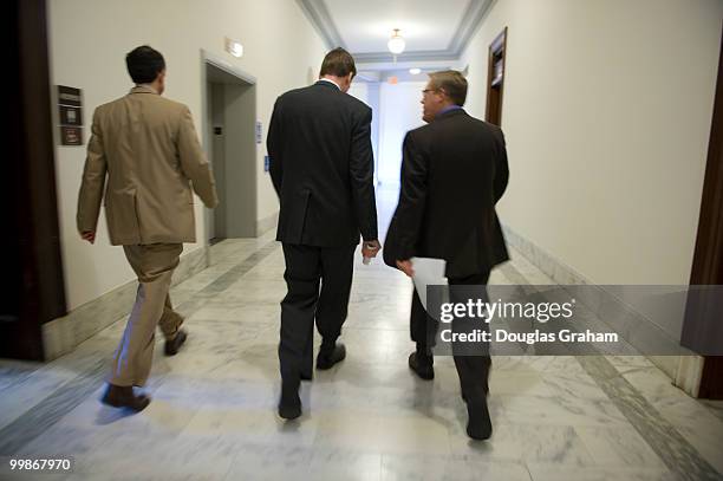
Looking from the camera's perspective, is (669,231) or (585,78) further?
(585,78)

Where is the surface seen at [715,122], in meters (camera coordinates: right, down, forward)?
(1.62, -0.54, 2.20)

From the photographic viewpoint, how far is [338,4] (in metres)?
8.34

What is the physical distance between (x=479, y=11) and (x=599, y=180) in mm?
6172

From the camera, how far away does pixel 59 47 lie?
2.57m

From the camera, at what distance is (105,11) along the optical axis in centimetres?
294

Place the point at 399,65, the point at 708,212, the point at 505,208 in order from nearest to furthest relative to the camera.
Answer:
1. the point at 708,212
2. the point at 505,208
3. the point at 399,65

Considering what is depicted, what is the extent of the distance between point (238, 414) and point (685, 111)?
266 cm

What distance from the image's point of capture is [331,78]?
2172mm

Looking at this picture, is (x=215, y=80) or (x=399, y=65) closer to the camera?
(x=215, y=80)

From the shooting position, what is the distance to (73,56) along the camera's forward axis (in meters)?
2.68

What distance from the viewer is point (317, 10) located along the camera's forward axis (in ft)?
27.9

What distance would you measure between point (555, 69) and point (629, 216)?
6.81ft

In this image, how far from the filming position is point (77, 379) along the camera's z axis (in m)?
2.39

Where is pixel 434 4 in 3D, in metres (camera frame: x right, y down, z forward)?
(1.25, -4.06, 8.27)

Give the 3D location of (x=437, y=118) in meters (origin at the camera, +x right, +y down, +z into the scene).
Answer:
(0.32, -0.51, 2.01)

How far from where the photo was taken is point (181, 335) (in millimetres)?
2799

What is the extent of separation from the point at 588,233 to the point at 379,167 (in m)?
11.6

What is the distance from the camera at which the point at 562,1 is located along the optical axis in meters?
4.35

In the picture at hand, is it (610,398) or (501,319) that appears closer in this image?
(610,398)

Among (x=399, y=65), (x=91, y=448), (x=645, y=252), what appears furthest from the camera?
(x=399, y=65)

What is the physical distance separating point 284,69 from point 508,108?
332 cm

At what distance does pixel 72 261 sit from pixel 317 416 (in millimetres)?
1689
